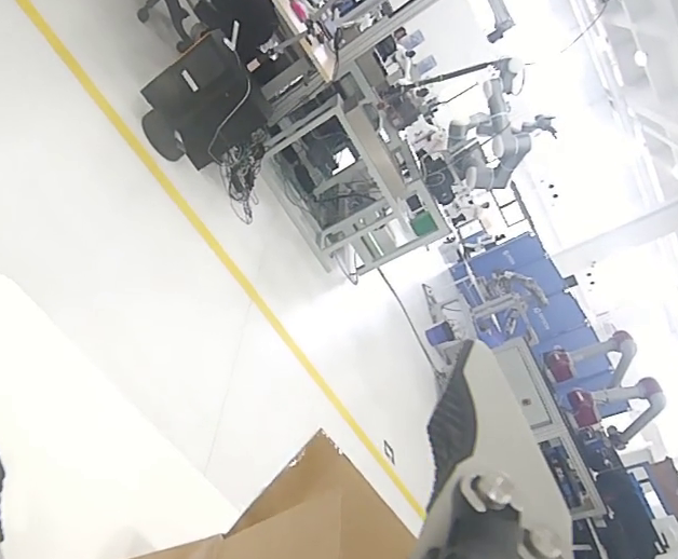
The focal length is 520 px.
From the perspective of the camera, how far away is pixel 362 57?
379.9cm

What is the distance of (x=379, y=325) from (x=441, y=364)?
1.826m

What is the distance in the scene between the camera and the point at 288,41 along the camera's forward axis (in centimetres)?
253.8

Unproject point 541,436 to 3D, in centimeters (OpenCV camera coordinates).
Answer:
(167.5, 131.9, 465.1)

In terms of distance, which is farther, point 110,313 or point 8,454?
point 110,313

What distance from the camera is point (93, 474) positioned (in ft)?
1.592

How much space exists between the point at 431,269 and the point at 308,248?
159.44 inches

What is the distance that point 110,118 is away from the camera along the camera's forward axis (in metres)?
2.050

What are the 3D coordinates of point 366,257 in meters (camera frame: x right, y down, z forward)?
(0.217, -0.181, 4.477)

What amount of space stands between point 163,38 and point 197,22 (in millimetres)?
362

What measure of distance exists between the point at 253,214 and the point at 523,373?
326.9cm

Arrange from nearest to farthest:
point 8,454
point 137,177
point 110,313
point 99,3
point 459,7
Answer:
point 8,454, point 110,313, point 137,177, point 99,3, point 459,7

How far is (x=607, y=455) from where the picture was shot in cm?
521.6

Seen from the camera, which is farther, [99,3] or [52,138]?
[99,3]

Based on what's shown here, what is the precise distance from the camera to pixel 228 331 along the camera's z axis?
214.7cm

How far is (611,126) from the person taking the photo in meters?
7.124

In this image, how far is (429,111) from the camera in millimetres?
4428

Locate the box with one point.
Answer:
(267, 554)
